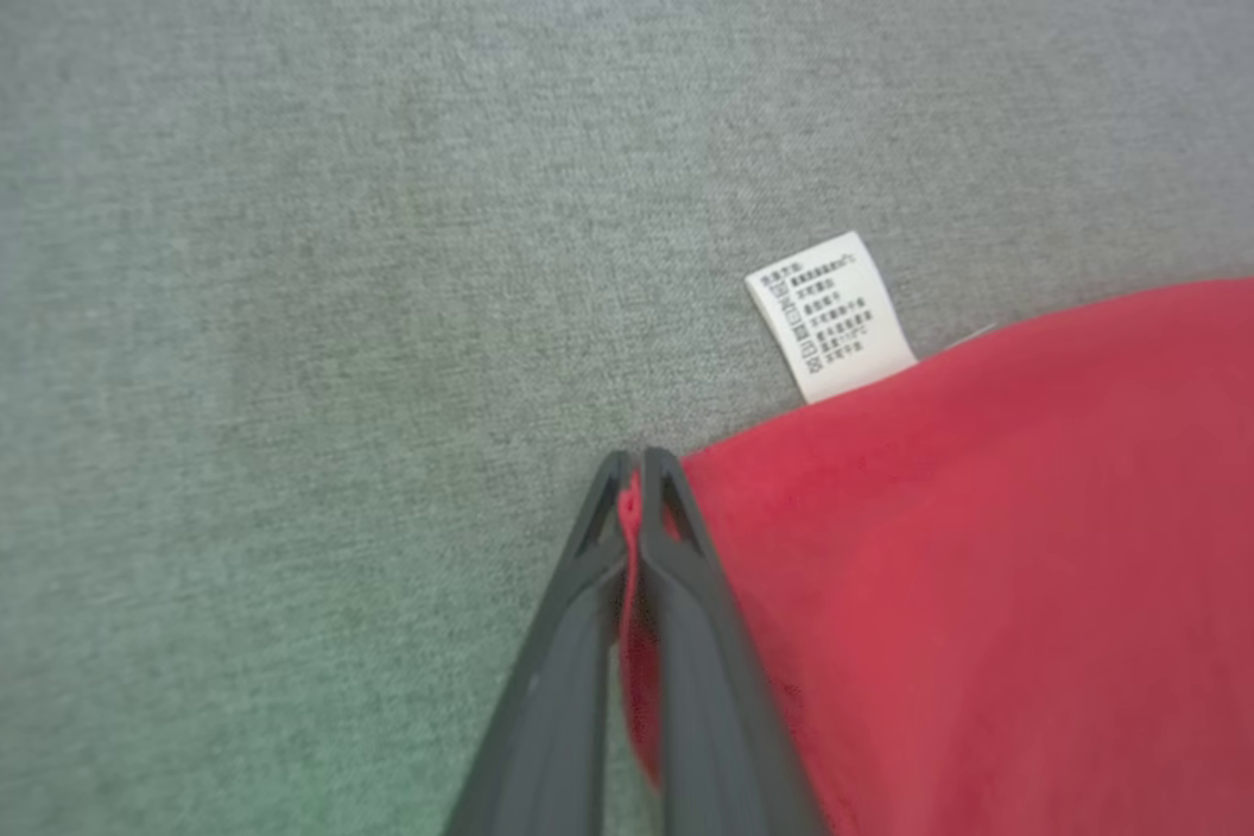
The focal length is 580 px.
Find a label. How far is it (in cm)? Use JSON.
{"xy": [822, 292], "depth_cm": 11.4}
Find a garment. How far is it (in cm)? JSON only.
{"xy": [1053, 536], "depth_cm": 11.7}
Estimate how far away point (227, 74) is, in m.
0.097
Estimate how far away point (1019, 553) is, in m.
0.115
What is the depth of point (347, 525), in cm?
9.2
